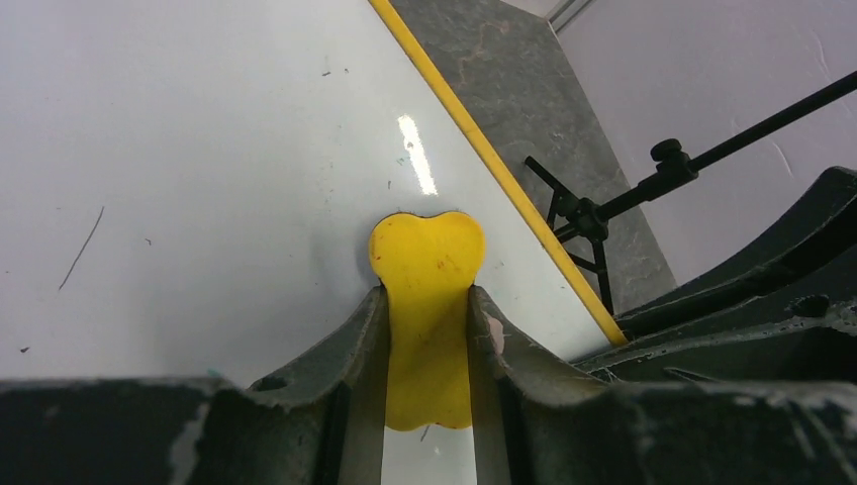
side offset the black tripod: 5.3 in to the right.
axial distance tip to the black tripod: 7.0 in.
